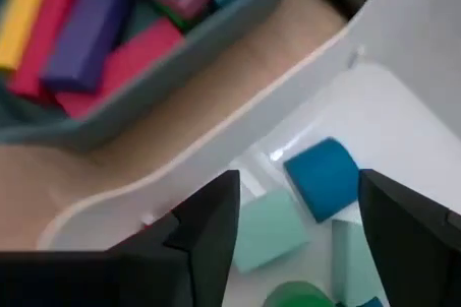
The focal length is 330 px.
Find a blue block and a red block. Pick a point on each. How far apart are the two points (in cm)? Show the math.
Blue block: pixel (322, 170), depth ≈ 16.6 cm
Red block: pixel (134, 57), depth ≈ 18.1 cm
Gap in the image plane ≈ 11.8 cm
Depth gap = 18.1 - 16.6 = 1.5 cm
Straight-line distance = sqrt(gap in the image plane^2 + depth gap^2) = sqrt(11.8^2 + 1.5^2) = 11.9 cm
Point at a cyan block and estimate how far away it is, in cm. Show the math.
Pixel: (272, 234)
Edge pixels: (250, 203), (276, 258)
Span in pixels = sqrt((276 - 250)^2 + (258 - 203)^2) = 61 px
Physical span ≈ 2.8 cm
Distance from the camera = focal length * physical span / span in pixels = 330 * 2.8 / 61 = 15.1 cm
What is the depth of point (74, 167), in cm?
18.2
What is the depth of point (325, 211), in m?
0.163
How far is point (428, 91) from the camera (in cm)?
18.7
